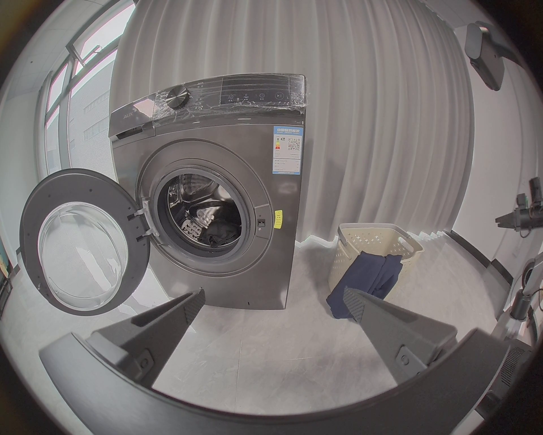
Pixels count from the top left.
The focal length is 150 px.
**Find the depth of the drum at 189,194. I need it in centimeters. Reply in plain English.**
Along the camera's viewing axis, the drum at 189,194 is 68.4 cm out.

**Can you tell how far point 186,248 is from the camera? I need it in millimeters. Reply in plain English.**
Point 186,248 is at a depth of 473 mm.

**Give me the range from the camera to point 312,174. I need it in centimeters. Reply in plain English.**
Measured from the camera, point 312,174 is 87.1 cm away.

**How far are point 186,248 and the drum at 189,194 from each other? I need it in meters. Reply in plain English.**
The drum at 189,194 lies at a distance from point 186,248 of about 0.330 m.

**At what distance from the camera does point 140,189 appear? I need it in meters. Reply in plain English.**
Point 140,189 appears at a camera distance of 0.361 m.

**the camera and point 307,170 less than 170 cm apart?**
Yep.

